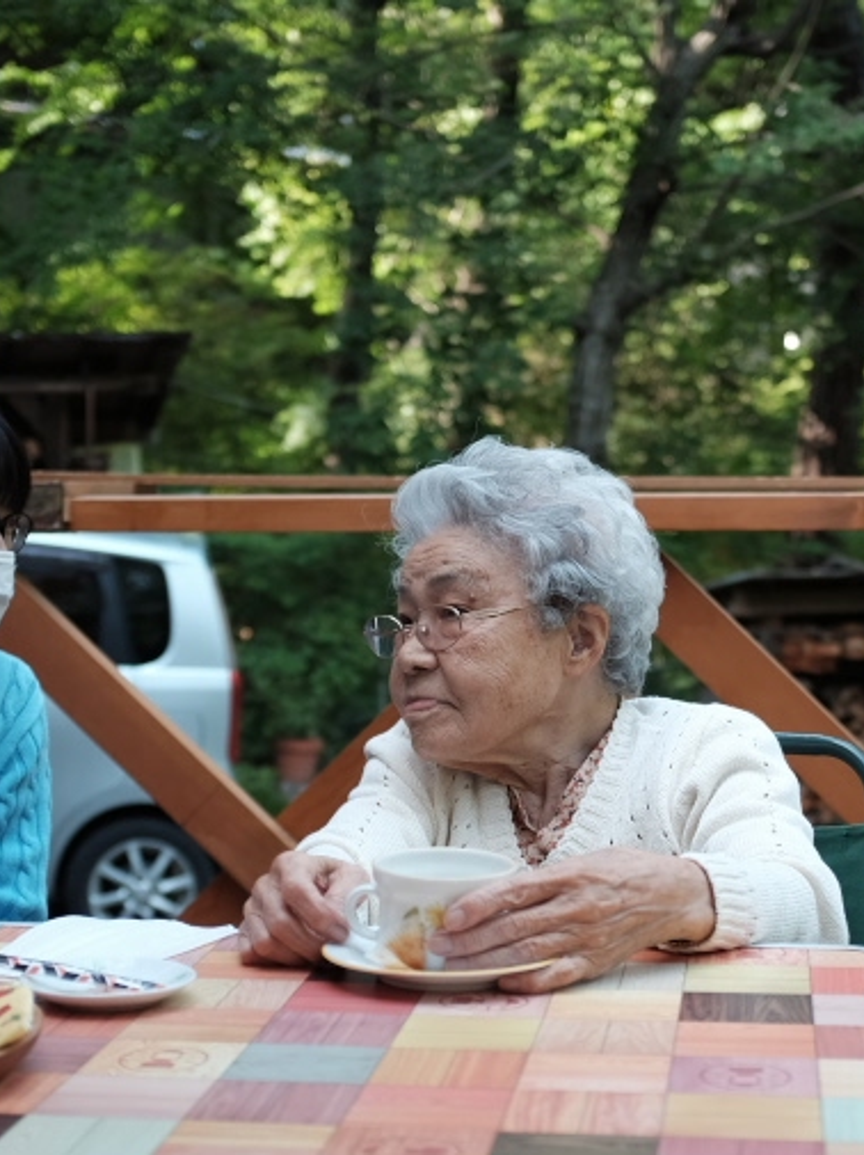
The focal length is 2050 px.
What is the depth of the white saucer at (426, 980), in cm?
175.4
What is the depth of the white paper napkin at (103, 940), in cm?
192.8
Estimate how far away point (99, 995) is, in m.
1.72
